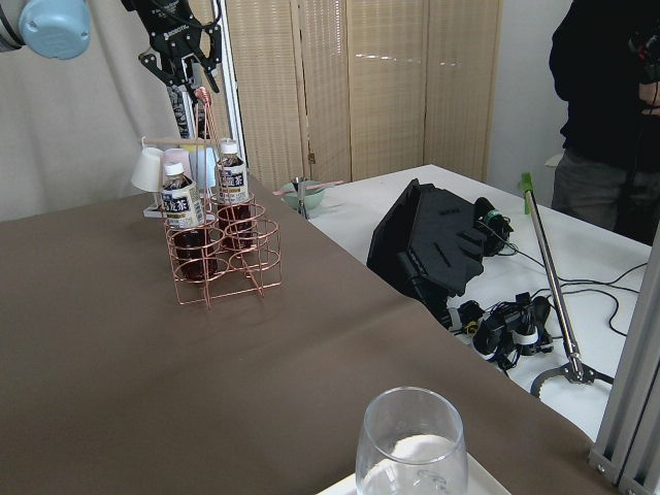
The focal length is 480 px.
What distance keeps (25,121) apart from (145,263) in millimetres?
1067

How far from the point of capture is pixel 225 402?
23.52 inches

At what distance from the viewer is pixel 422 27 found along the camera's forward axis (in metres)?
2.14

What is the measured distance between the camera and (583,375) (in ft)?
2.36

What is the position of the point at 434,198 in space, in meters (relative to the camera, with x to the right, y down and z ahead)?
(0.206, -0.095, 0.953)

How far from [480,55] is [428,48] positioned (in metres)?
0.30

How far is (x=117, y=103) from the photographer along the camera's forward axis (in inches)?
67.86

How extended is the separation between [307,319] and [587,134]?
1053 millimetres

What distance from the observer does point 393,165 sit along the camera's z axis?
7.753 feet

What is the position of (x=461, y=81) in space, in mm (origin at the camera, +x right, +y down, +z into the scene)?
(635, -801, 2327)

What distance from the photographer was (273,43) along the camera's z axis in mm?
1736

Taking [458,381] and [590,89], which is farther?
[590,89]

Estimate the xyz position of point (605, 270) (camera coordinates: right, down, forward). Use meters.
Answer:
(0.590, 0.053, 1.023)

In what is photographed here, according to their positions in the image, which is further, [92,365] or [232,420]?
[92,365]

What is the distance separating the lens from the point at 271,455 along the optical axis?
0.52 metres

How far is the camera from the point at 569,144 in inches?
56.11

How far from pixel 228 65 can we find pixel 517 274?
35.16 inches

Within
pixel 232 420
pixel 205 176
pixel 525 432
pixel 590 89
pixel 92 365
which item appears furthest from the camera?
pixel 590 89

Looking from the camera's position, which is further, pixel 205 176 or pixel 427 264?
pixel 205 176

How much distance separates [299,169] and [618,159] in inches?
44.13

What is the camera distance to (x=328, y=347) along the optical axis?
0.68 m

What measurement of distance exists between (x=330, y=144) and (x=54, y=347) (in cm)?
155.3

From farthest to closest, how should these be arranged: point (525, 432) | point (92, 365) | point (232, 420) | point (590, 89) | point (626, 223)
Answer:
point (626, 223) → point (590, 89) → point (92, 365) → point (232, 420) → point (525, 432)
